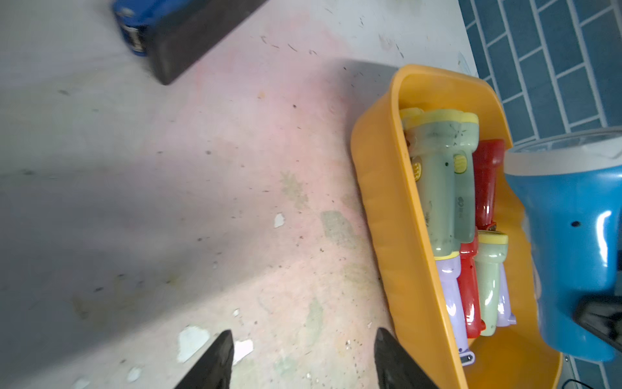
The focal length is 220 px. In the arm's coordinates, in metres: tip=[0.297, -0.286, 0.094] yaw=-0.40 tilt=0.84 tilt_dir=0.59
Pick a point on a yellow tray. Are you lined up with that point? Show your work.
Yellow tray: at (515, 359)
Where the gripper would land, going straight down: (246, 299)
Offset right in the image ≈ 0.351 m
Offset up in the image ≈ -0.097 m
Image right, in the arm's axes = (cos(yaw), sin(yaw)) = (cos(-0.40), sin(-0.40)) = (0.921, -0.389)
Image up, in the arm's axes = (-sin(yaw), cos(yaw)) = (0.389, 0.921)
Move = offset right · image right + offset up · image up = 0.351 · (0.921, -0.389) + (-0.097) · (0.389, 0.921) = (0.286, -0.226) m
Target = tip + move = (0.297, -0.286) + (0.286, -0.226) = (0.583, -0.512) m
Distance to move = √(0.286² + (-0.226)²) = 0.365 m
Lined up (within 0.02 m)? 0.365 ≥ 0.02, so no
